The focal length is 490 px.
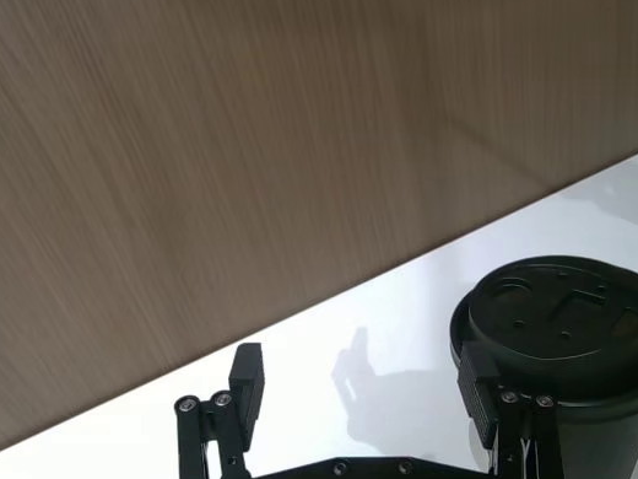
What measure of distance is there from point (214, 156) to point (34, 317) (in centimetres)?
16.1

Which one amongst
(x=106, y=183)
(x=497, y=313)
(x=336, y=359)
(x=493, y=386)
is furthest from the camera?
(x=336, y=359)

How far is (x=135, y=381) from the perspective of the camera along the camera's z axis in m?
0.38

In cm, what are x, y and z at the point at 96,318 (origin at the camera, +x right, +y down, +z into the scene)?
(-15.6, 5.6, 34.5)

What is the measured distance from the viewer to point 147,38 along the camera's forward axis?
288mm

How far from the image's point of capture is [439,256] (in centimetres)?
43.2

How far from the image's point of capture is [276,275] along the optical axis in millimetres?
386

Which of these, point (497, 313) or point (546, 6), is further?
point (546, 6)

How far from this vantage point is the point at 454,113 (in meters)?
0.39

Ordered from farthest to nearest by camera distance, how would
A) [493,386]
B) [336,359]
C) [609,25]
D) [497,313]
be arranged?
[609,25] > [336,359] > [497,313] > [493,386]

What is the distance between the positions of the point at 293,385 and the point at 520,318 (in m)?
0.20

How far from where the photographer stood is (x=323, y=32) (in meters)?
0.32

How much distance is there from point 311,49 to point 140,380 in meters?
0.28

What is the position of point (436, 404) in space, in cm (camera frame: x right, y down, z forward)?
(7.3, 10.2, 29.1)

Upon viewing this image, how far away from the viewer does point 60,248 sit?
0.32 metres

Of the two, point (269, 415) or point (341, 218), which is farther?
point (341, 218)

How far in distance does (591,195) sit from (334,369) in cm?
31.1

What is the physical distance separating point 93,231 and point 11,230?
0.04 meters

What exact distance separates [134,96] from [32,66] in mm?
52

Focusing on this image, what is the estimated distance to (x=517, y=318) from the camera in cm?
18.9

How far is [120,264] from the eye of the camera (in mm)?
336

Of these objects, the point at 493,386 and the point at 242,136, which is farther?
the point at 242,136

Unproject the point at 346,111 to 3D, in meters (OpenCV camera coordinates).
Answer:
(0.020, -0.091, 0.351)
